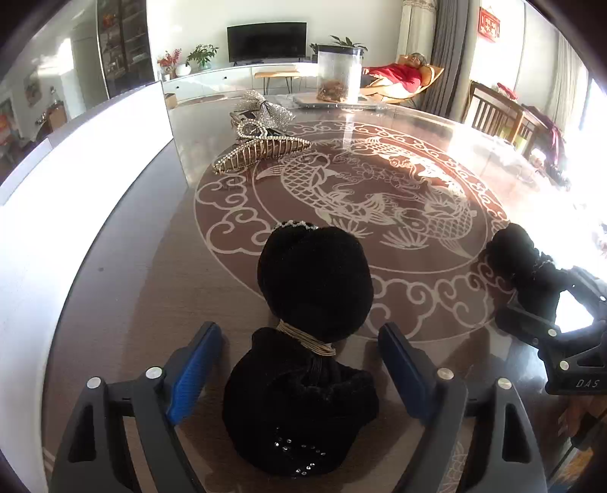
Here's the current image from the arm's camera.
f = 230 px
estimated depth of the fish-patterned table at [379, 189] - 20.6 cm.
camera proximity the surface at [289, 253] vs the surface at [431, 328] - The surface at [289, 253].
